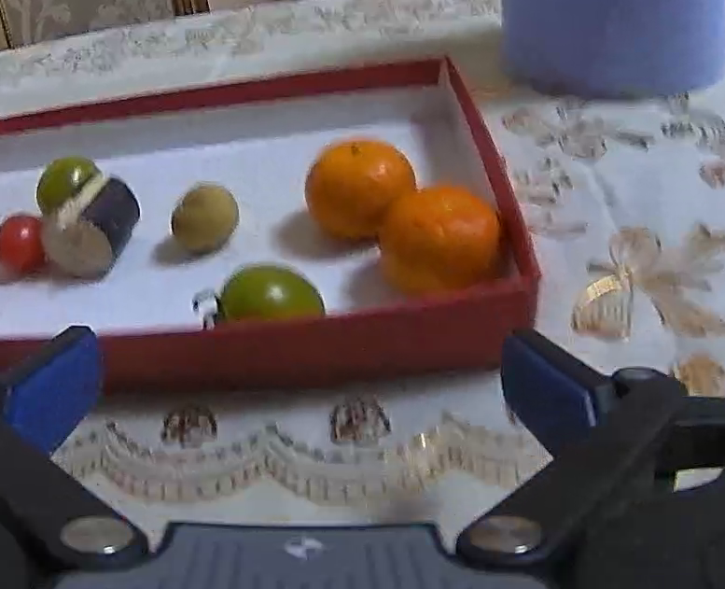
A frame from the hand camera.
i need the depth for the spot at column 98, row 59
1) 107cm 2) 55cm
2
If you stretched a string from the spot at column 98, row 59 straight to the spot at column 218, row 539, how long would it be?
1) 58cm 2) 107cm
1
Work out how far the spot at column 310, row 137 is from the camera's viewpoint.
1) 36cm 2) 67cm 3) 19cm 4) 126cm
1
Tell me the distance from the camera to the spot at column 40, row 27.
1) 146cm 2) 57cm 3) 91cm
3
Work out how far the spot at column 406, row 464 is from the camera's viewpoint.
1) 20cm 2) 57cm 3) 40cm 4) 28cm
1
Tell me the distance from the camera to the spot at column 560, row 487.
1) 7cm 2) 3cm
1
